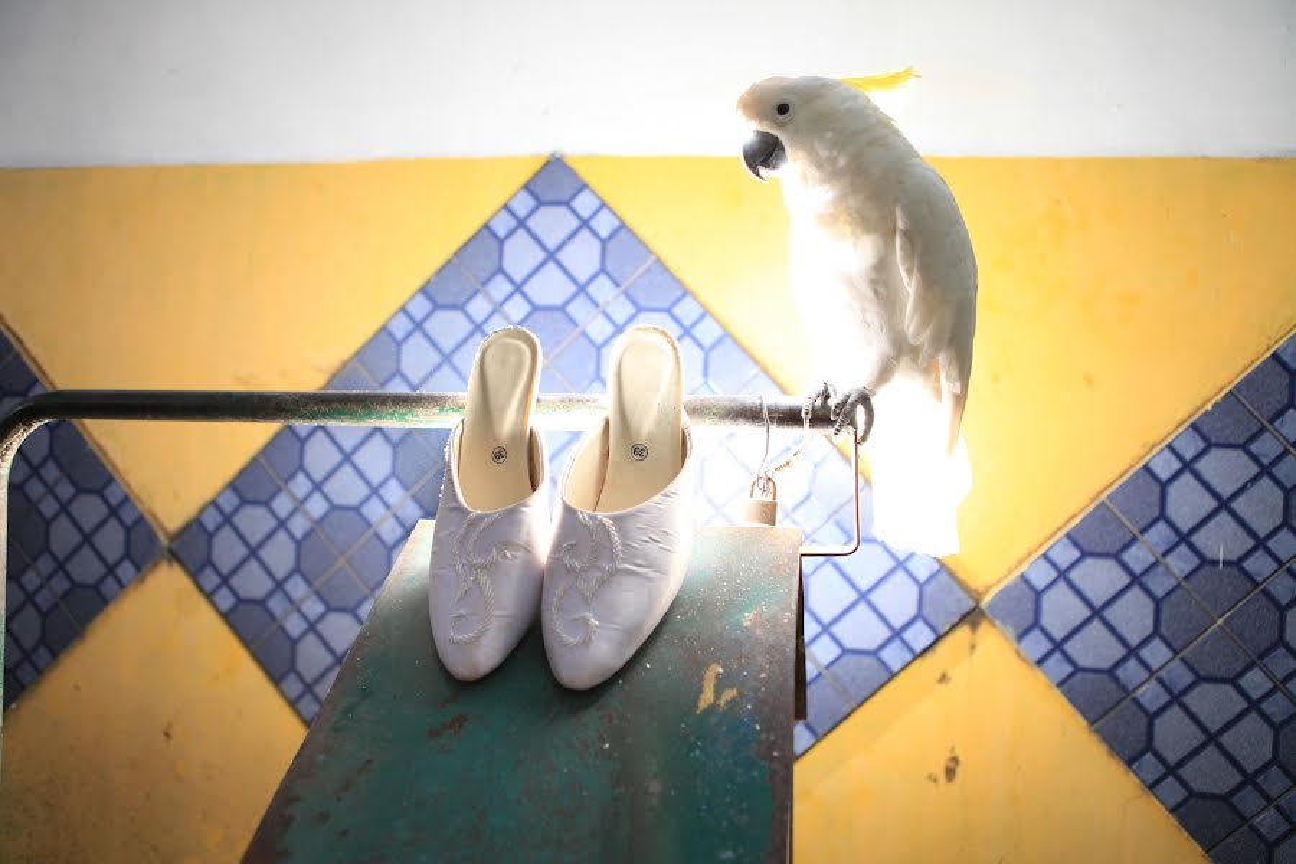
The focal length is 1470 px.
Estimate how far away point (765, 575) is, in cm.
94.2
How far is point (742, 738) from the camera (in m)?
0.840
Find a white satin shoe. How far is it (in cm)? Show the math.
Location: (621, 517)
Endpoints: (583, 687), (664, 330)
Span in pixels = √((664 − 583)² + (687 − 330)²) = 366 px
Real span ≈ 22.0 cm
Depth = focal length × real span ÷ span in pixels = 1470 × 22.0 ÷ 366 = 88.4 cm
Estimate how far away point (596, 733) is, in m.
0.854
